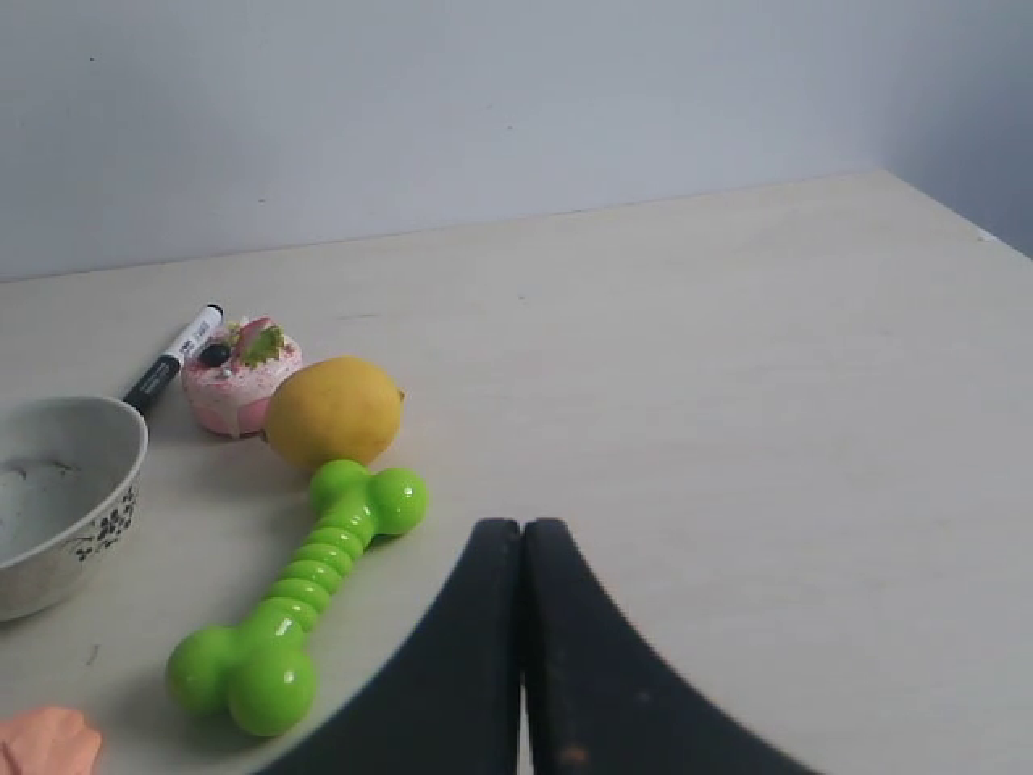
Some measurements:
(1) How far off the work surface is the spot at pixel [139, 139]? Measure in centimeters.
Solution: 10.1 cm
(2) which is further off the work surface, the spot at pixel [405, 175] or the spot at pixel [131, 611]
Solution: The spot at pixel [405, 175]
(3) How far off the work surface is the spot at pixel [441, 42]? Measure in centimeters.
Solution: 14.9 cm
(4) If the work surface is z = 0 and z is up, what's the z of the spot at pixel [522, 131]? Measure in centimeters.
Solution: 7.5 cm
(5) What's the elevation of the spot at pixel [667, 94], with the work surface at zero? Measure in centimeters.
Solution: 9.0 cm
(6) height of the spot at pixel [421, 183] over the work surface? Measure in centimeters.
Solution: 4.1 cm
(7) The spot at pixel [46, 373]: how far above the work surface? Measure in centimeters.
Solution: 0.0 cm
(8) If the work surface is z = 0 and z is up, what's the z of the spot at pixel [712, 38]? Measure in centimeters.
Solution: 13.0 cm
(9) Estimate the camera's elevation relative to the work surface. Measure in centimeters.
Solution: 27.0 cm
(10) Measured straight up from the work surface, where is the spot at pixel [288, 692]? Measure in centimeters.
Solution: 2.2 cm
